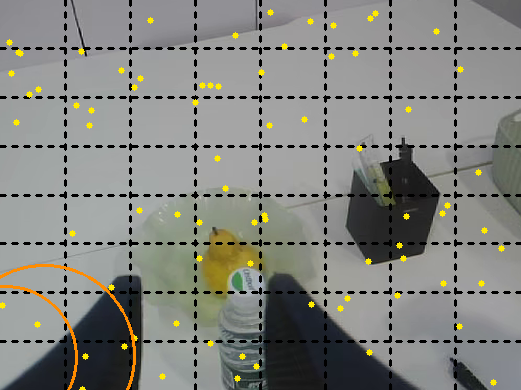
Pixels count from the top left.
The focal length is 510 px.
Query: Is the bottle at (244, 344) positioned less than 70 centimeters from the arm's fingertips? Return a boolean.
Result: true
